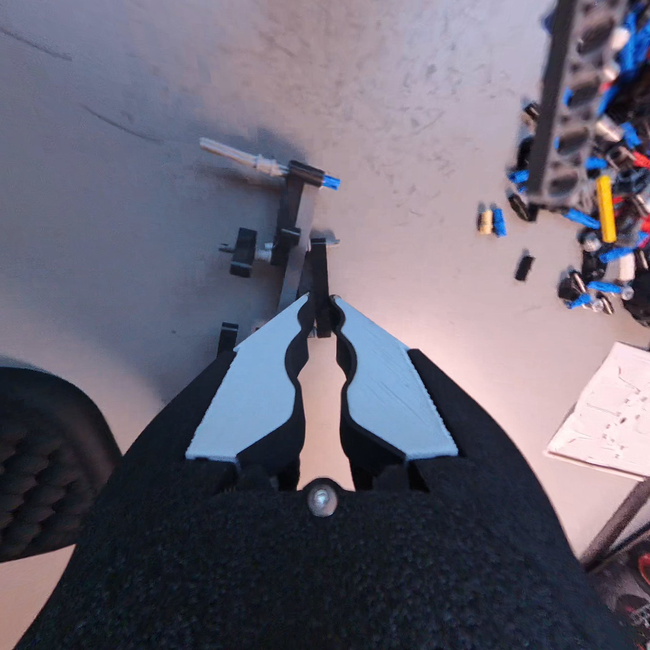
Relative to the camera, the spot at <146, 102> sits at a depth of 121 mm.
Relative to the camera, the spot at <535, 383> sits at a depth of 204 mm.
Relative to the camera, the spot at <306, 434> sits at a depth of 193 mm.
Relative to the camera, the spot at <74, 53> sits at a depth of 112 mm.
Relative to the camera, the spot at <489, 447> sits at a depth of 65 mm.
Relative to the camera, the spot at <7, 154> sits at a depth of 120 mm.
